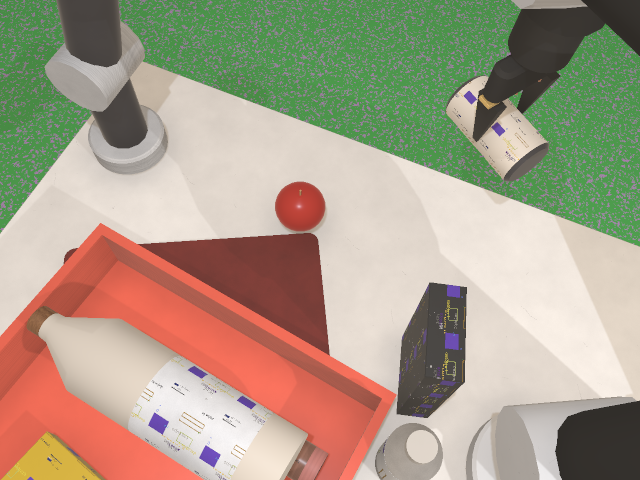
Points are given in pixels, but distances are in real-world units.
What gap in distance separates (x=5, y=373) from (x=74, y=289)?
115mm

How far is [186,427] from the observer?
1.886ft

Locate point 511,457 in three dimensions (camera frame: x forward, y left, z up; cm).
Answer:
(56.9, -18.3, -20.8)

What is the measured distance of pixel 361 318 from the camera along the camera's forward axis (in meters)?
0.766

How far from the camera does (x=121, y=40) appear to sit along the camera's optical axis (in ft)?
2.280

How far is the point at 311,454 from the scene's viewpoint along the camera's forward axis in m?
0.647

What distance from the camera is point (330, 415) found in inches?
27.77

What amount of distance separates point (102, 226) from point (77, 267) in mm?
56

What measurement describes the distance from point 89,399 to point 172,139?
0.410 metres

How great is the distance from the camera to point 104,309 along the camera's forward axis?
2.478 ft

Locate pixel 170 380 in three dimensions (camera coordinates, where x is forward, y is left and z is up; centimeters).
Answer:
(59.3, 14.5, -13.7)

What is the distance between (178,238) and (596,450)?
56.1 centimetres

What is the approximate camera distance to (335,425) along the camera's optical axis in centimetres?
70.0

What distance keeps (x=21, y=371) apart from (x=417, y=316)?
18.13 inches

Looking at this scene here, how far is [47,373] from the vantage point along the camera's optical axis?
0.718m

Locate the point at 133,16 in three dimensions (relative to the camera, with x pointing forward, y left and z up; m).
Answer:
(1.950, 0.595, 0.714)

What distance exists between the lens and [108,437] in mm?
688

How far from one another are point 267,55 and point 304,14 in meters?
0.216
